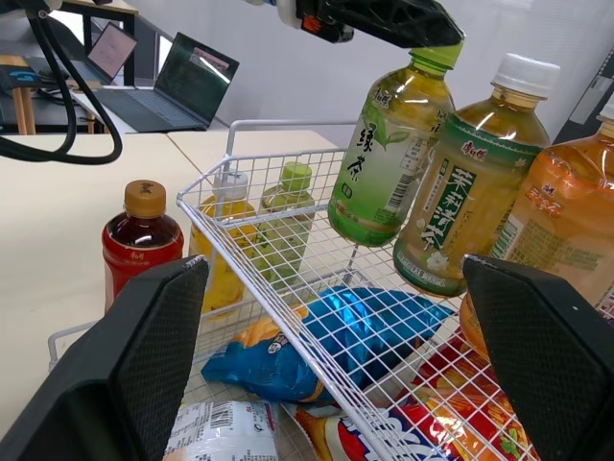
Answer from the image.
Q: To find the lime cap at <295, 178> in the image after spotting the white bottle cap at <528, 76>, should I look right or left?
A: Left
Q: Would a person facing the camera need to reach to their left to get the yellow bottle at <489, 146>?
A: Yes
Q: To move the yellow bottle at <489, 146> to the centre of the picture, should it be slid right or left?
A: Left
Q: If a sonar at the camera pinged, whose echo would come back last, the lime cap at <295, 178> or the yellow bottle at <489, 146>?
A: The lime cap
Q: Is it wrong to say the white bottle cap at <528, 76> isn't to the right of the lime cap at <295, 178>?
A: Yes
